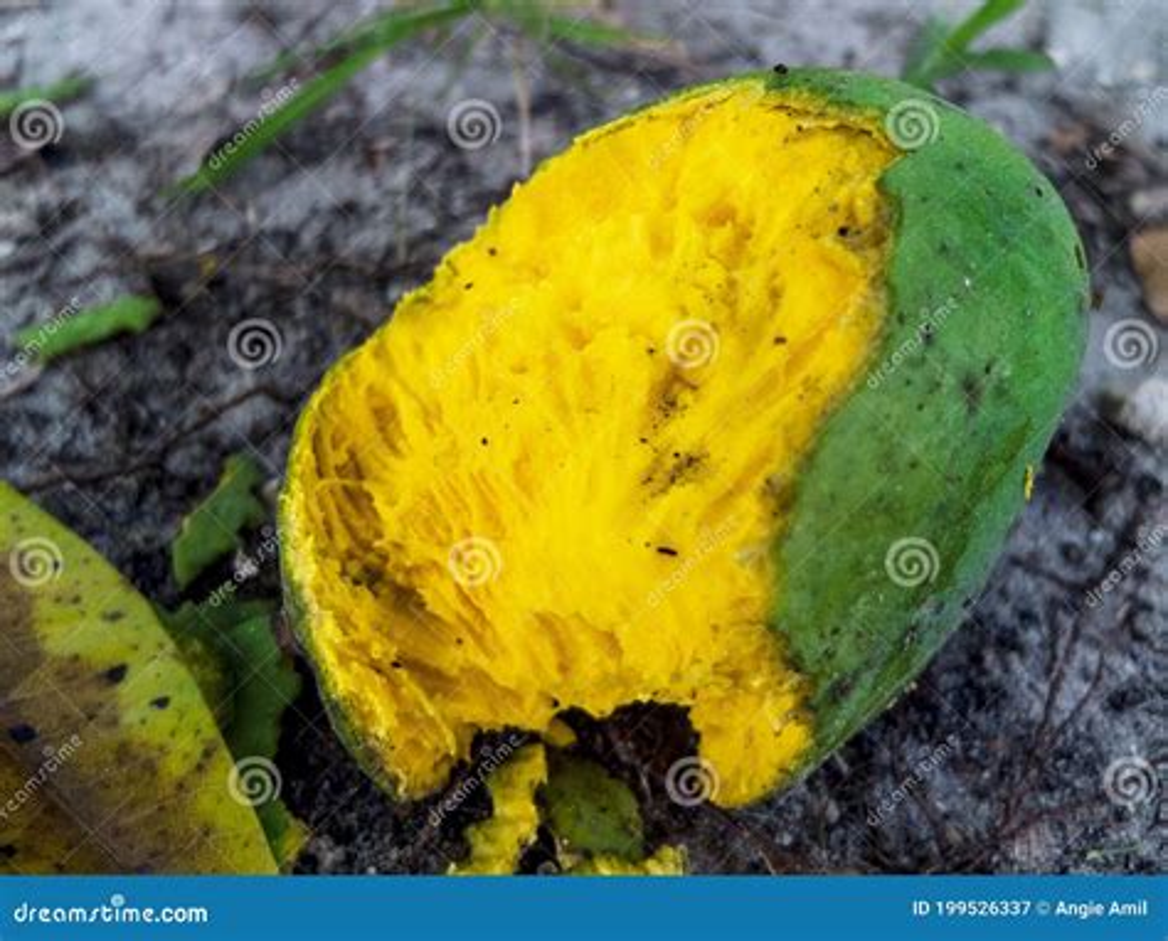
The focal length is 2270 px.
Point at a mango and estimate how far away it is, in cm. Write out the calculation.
Position in the image: (688, 432)
Edges: (326, 683), (1050, 188)
Size in pixels = √((1050 − 326)² + (683 − 188)²) = 877 px
True size ≈ 10.5 cm
Distance = focal length × true size ÷ size in pixels = 2270 × 10.5 ÷ 877 = 27.2 cm
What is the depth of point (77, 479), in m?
0.326
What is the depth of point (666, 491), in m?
0.267
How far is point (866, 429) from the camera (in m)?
0.260
